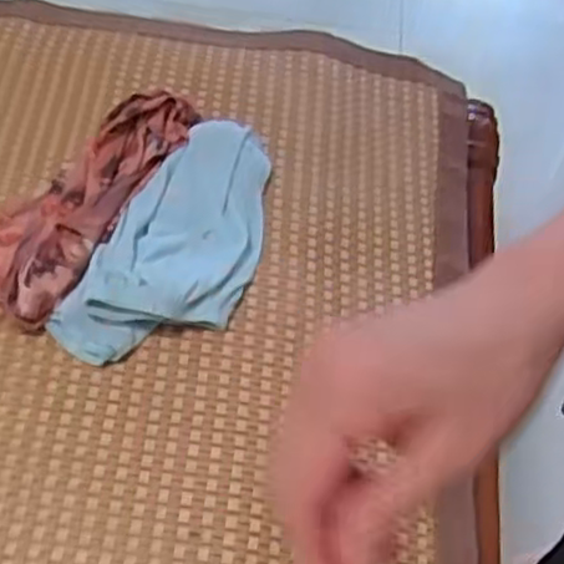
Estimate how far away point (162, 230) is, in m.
0.825
